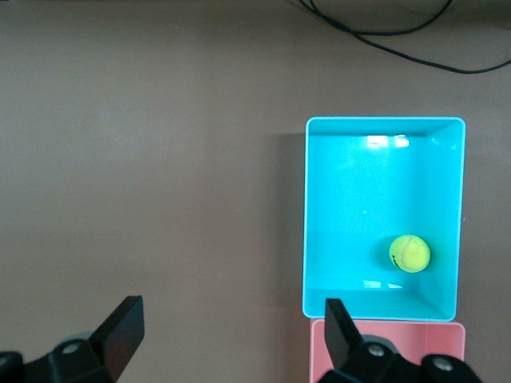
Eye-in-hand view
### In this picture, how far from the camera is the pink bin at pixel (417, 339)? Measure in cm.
58.9 centimetres

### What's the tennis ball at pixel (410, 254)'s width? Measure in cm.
6.4 centimetres

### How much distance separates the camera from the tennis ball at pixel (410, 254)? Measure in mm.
524 millimetres

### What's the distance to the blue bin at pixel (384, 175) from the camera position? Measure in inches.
22.8 inches

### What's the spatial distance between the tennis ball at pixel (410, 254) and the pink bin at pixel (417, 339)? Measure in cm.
19.4 centimetres

